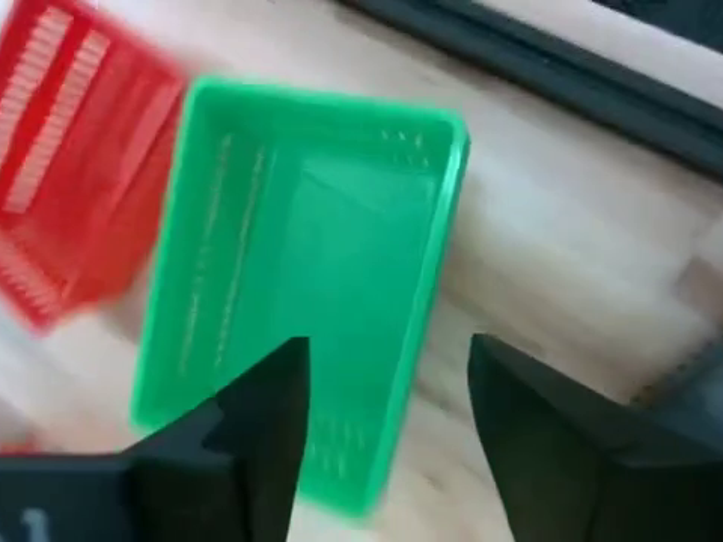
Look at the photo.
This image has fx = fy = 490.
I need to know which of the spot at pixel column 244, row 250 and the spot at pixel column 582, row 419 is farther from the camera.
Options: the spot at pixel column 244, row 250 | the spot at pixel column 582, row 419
the spot at pixel column 244, row 250
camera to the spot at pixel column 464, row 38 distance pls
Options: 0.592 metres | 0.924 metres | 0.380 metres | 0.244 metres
0.244 metres
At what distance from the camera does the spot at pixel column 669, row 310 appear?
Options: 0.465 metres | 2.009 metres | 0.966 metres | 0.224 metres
0.224 metres
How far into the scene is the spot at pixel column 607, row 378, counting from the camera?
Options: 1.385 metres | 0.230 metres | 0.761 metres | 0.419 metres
0.230 metres
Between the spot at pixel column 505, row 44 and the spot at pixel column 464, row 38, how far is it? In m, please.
0.020 metres
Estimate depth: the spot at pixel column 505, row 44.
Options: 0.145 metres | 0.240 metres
0.240 metres
